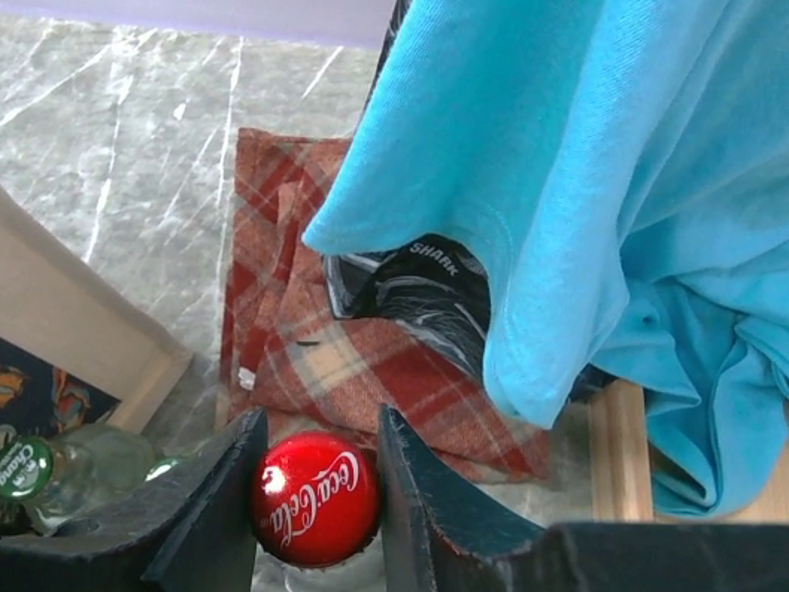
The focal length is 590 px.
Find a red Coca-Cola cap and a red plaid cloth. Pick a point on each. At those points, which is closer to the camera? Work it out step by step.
Red Coca-Cola cap: pixel (315, 497), depth ≈ 11.7 cm
Red plaid cloth: pixel (321, 370), depth ≈ 38.1 cm
Compare the depths: 11.7 < 38.1
Closer: red Coca-Cola cap
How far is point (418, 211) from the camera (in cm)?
19.4
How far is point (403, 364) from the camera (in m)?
0.386
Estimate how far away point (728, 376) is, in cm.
36.8
